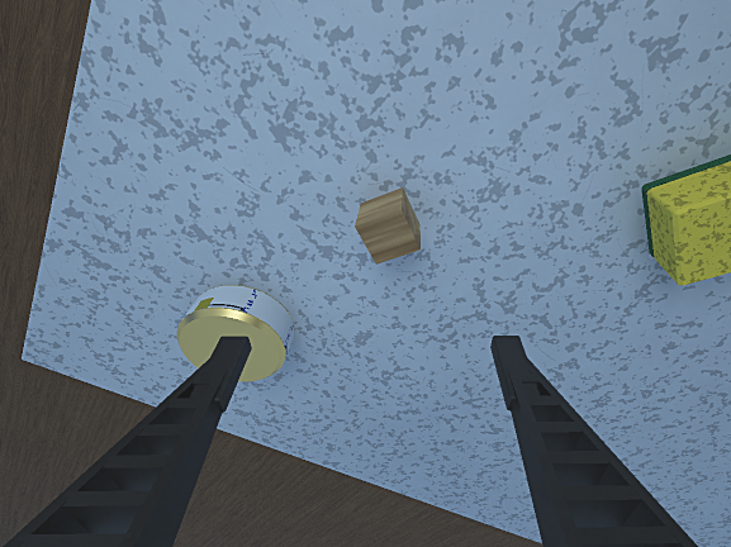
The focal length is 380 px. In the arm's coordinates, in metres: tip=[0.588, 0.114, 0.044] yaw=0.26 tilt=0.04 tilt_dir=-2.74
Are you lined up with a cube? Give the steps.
Cube: pixel (389, 226)
Going straight down, the gripper lands at: (387, 215)
Offset right in the picture ≈ 0.001 m
Offset up in the picture ≈ -0.008 m
Picture right, in the arm's axes = (cos(yaw), sin(yaw)) = (cos(0.26), sin(0.26)) = (0.966, 0.257)
Picture up, in the arm's axes = (-sin(yaw), cos(yaw)) = (-0.257, 0.966)
Move = offset right × picture right + offset up × picture up = 0.001 × (0.966, 0.257) + (-0.008) × (-0.257, 0.966) = (0.003, -0.007) m
Goal = tip + move = (0.588, 0.114) + (0.003, -0.007) = (0.591, 0.107) m
Length of the move = √(0.003² + (-0.007)²) = 0.008 m
Lined up (within 0.02 m)? 0.008 < 0.02, so yes
